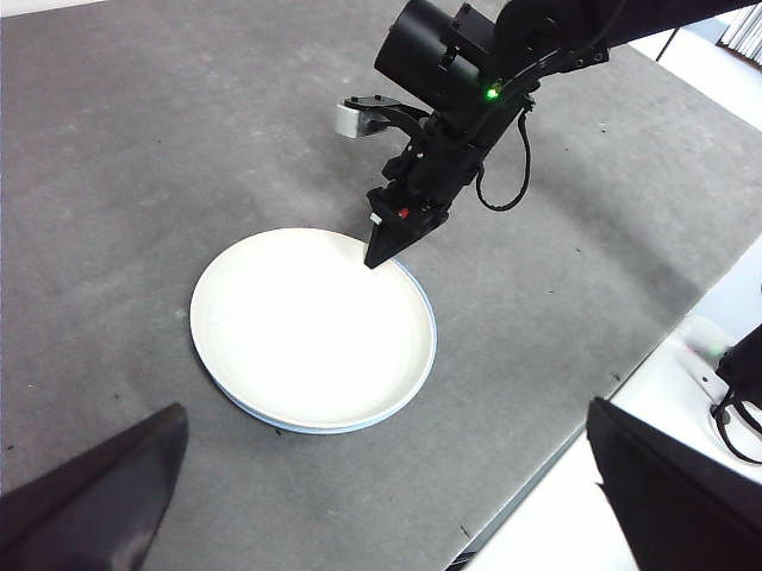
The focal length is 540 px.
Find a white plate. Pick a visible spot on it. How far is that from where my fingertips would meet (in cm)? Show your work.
Where the fingertips would meet: pixel (394, 415), depth ≈ 12.3 cm
White plate: pixel (318, 342), depth ≈ 46.7 cm
Ahead = object depth − fingertip depth = 46.7 − 12.3 = 34.4 cm
Right of the fingertips ≈ -6.3 cm
Down from the fingertips ≈ 1.9 cm
Distance = √(ahead² + right² + down²) = √(34.4² + (-6.3)² + 1.9²) = 35.0 cm
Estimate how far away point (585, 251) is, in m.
0.62
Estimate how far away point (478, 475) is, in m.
0.43
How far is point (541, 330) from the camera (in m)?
0.54
